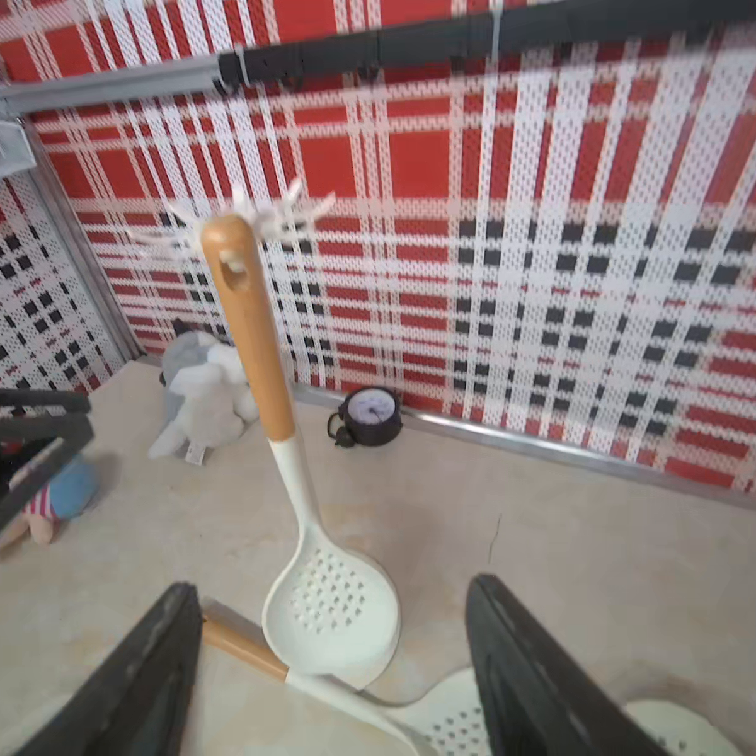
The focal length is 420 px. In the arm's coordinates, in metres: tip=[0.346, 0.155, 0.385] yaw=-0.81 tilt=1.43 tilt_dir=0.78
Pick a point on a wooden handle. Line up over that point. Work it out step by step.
Wooden handle: at (230, 245)
Going straight down, the gripper lands: below the picture
Gap right in the picture ≈ -0.036 m
Gap up in the picture ≈ 0.120 m
Picture right, in the arm's axes = (cos(yaw), sin(yaw)) = (cos(-0.81), sin(-0.81)) = (0.689, -0.724)
Picture up, in the arm's axes = (-sin(yaw), cos(yaw)) = (0.724, 0.689)
Move = gap right * picture right + gap up * picture up = -0.036 * (0.689, -0.724) + 0.120 * (0.724, 0.689) = (0.062, 0.109) m
Target = tip + move = (0.346, 0.155) + (0.062, 0.109) = (0.408, 0.264) m
Length of the move = sqrt(0.062^2 + 0.109^2) = 0.125 m
Already lined up (within 0.02 m)? 0.125 >= 0.02, so no
